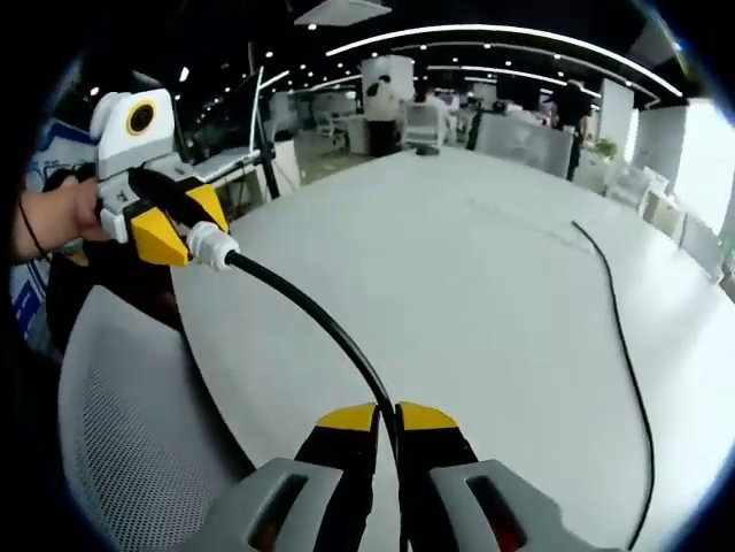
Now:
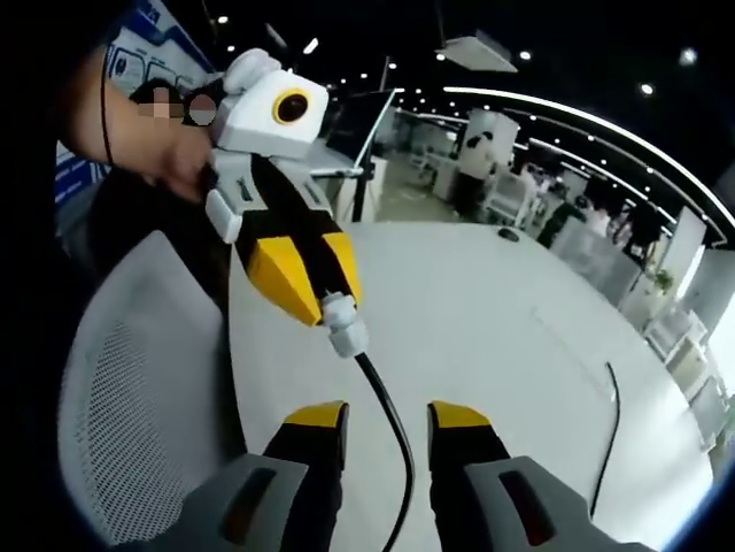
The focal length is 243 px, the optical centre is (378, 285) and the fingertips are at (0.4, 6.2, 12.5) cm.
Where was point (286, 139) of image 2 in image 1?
[147, 144]
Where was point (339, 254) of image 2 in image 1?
[201, 201]
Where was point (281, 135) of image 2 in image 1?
[142, 142]
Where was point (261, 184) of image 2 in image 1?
[135, 186]
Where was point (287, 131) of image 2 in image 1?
[145, 137]
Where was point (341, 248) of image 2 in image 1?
[204, 196]
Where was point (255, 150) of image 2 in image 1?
[128, 165]
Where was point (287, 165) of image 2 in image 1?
[158, 163]
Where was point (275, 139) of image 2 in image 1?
[138, 149]
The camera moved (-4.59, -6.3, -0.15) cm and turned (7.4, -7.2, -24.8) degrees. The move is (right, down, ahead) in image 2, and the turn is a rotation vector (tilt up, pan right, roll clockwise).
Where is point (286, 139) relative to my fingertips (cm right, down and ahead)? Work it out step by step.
Same point in image 1: (147, 144)
Lens distortion: too large to triangulate
Estimated depth ≈ 14.6 cm
Right of the camera ≈ -6.7 cm
Down from the camera ≈ -10.7 cm
From the fingertips = (right, down, depth) − fingertips = (-6.7, -10.7, 14.6) − (0.4, 6.2, 12.5) = (-7.1, -16.9, 2.1) cm
Would closing now pinch that exact spot? no
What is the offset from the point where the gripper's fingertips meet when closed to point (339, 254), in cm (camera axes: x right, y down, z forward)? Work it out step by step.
Same point in image 1: (201, 201)
Lens distortion: too large to triangulate
Estimated depth ≈ 13.5 cm
Right of the camera = (x − centre x) × depth ÷ focal length = (339 − 378) × 13.5 ÷ 243 = -2.2 cm
Down from the camera = (y − centre y) × depth ÷ focal length = (254 − 285) × 13.5 ÷ 243 = -1.7 cm
From the fingertips = (right, down, depth) − fingertips = (-2.2, -1.7, 13.5) − (0.4, 6.2, 12.5) = (-2.6, -7.9, 1.0) cm
Would closing now pinch that exact spot? no
